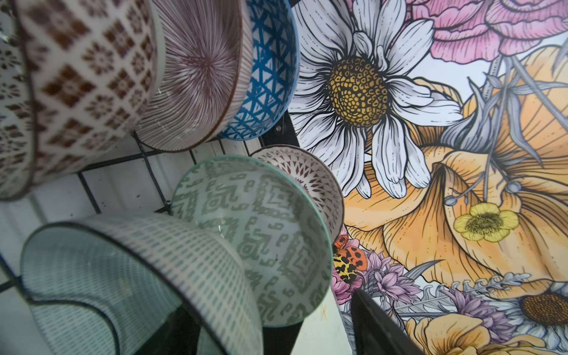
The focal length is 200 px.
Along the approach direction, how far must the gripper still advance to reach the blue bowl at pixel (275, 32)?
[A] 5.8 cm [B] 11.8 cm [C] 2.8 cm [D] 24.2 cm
[B]

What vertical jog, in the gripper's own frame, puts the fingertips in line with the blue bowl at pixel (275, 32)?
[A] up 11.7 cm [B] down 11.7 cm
[A]

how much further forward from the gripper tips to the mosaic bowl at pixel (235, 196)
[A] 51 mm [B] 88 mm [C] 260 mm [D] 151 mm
[B]

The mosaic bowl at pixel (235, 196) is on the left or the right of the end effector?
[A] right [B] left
[B]

